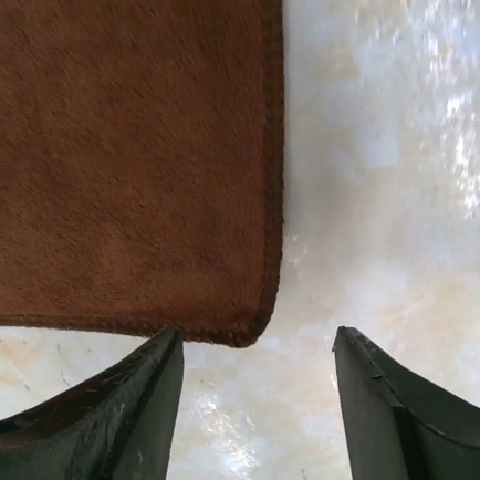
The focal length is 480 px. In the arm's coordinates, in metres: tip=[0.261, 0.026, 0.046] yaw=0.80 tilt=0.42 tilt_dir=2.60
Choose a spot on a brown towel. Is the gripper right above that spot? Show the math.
Brown towel: pixel (44, 135)
Going straight down, the gripper lands at: (271, 286)
Offset right in the image ≈ -0.074 m
Offset up in the image ≈ 0.053 m
Image right, in the arm's axes = (cos(yaw), sin(yaw)) = (cos(0.80), sin(0.80)) = (0.697, 0.717)
Image up, in the arm's axes = (-sin(yaw), cos(yaw)) = (-0.717, 0.697)
Move = offset right × image right + offset up × image up = -0.074 × (0.697, 0.717) + 0.053 × (-0.717, 0.697) = (-0.090, -0.016) m
Goal = tip + move = (0.261, 0.026) + (-0.090, -0.016) = (0.171, 0.010) m
Distance to move = √((-0.090)² + (-0.016)²) = 0.091 m
Lined up (within 0.02 m)? 0.091 ≥ 0.02, so no
